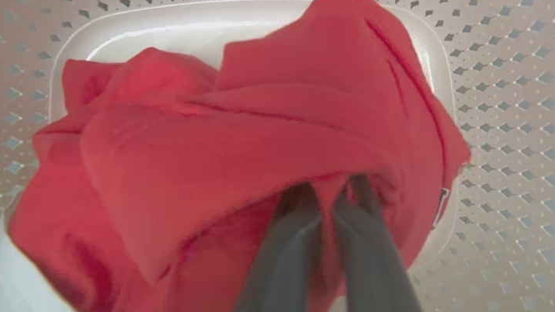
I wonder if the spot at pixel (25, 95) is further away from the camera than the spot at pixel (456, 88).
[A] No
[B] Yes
A

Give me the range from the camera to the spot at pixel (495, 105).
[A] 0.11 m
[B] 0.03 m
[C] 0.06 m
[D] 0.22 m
D

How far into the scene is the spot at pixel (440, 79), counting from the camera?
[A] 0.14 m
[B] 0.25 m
B

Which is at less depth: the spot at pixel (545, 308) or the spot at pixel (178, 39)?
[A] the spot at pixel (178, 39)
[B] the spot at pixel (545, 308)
B

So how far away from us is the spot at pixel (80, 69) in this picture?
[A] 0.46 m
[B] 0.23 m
B

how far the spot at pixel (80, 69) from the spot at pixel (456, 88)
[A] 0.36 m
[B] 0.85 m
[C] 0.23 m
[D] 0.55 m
C

